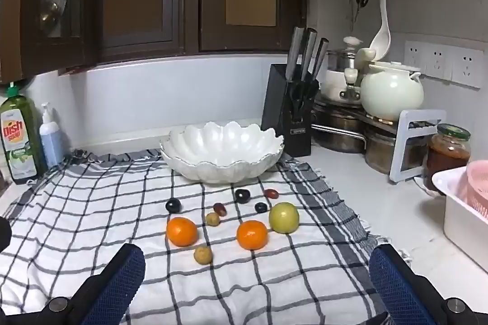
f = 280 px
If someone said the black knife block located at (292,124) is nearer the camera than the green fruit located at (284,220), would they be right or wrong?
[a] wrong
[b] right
[a]

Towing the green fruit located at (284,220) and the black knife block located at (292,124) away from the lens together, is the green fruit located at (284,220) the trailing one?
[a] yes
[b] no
[a]

